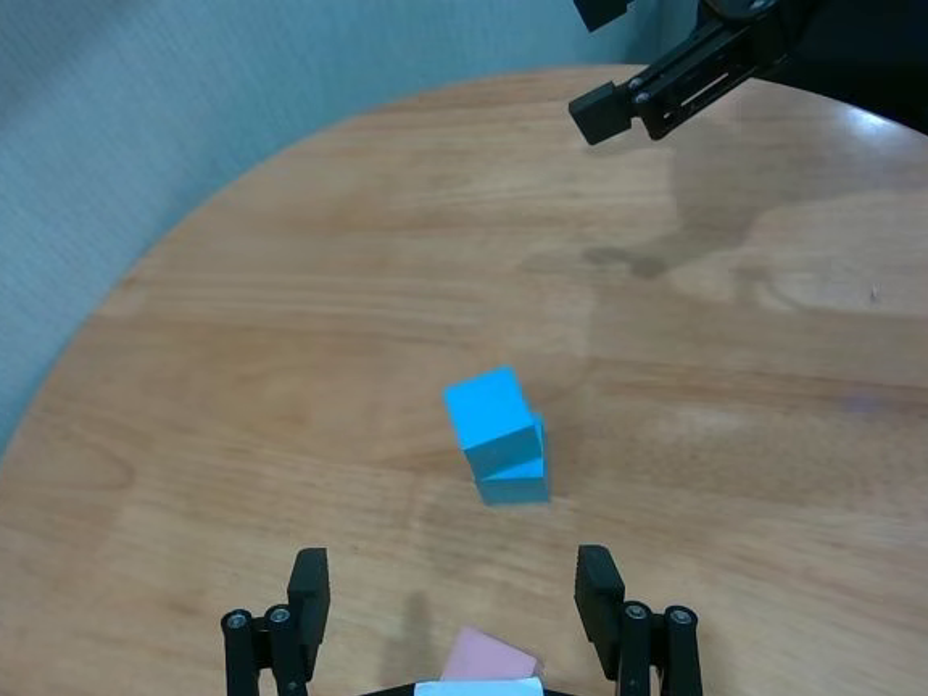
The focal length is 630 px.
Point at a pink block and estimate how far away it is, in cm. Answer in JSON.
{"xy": [480, 656], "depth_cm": 23.6}
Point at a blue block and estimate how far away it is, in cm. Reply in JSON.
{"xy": [495, 426], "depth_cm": 24.9}
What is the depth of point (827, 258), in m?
0.311
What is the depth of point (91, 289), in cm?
44.2
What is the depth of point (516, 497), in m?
0.287
